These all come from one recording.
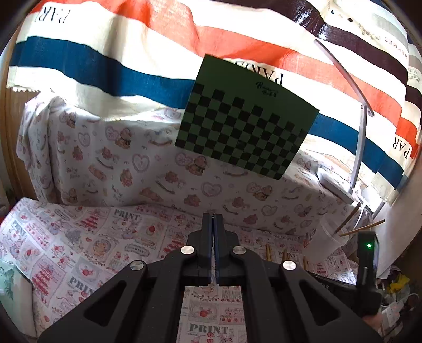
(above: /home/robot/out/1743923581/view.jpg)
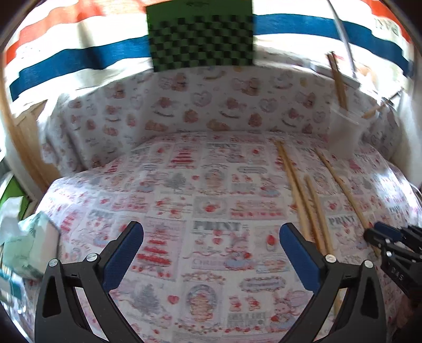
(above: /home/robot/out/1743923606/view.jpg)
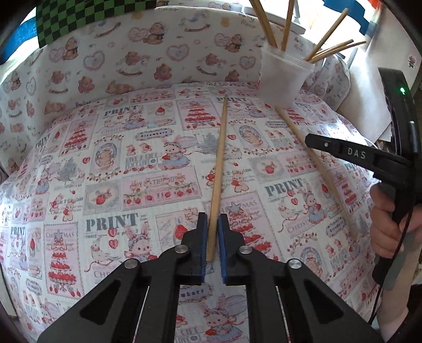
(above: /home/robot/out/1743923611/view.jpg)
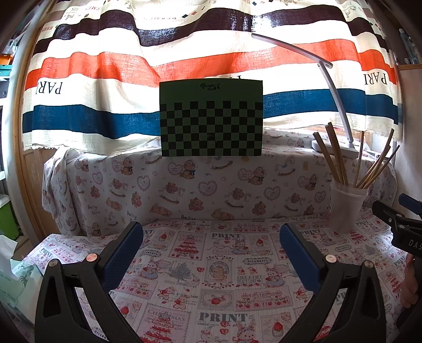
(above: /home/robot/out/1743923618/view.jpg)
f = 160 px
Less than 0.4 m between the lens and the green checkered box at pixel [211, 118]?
yes

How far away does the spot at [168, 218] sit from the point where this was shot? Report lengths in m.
0.335 m

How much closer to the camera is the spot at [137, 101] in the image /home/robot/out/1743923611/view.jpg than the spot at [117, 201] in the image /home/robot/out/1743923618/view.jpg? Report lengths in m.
0.119 m

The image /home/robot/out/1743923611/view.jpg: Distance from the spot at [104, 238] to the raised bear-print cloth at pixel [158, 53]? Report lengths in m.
0.253 m

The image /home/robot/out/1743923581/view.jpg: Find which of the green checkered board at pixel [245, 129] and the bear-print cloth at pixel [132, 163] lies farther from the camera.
the bear-print cloth

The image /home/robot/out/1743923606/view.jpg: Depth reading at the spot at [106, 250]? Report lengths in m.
0.068 m

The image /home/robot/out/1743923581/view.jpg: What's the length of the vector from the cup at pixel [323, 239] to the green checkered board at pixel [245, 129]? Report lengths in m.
0.293 m

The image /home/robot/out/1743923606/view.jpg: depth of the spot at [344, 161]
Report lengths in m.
0.253 m

